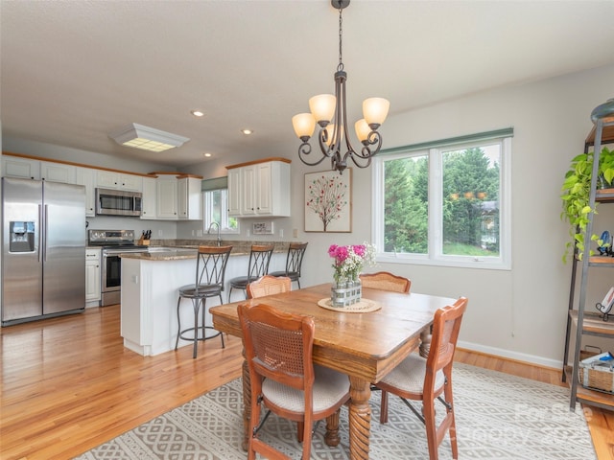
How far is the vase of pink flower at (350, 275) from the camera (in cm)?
181.2
